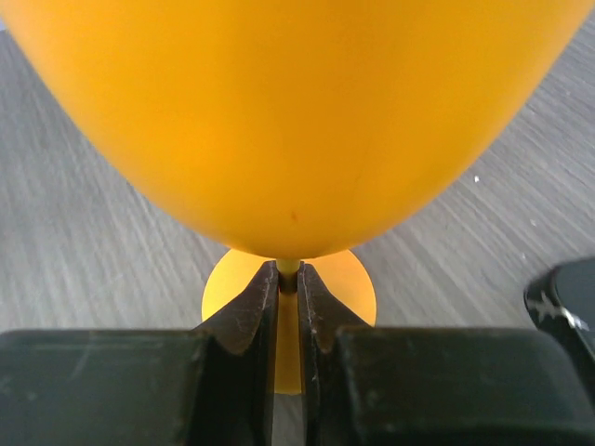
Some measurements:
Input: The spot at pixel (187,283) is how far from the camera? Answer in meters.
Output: Close to 0.174 meters.
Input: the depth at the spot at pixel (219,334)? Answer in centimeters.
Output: The spot at pixel (219,334) sits about 7.7 centimeters away.
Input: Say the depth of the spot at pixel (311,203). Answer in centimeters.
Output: Approximately 6.2 centimeters.
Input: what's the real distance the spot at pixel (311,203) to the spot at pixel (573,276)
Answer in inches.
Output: The distance is about 5.9 inches.
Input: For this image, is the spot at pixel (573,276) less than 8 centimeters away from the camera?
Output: no
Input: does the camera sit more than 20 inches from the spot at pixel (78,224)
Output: no
